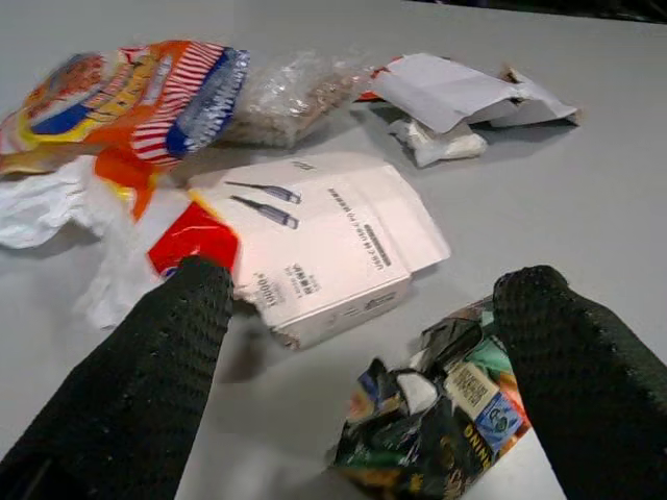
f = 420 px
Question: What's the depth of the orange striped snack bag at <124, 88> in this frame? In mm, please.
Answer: 192 mm

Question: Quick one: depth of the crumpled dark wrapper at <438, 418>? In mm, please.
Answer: 120 mm

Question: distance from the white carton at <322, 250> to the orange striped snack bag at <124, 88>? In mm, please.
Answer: 119 mm

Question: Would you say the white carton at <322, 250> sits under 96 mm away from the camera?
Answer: nope

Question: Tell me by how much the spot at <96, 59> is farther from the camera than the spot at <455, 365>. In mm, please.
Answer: 76 mm

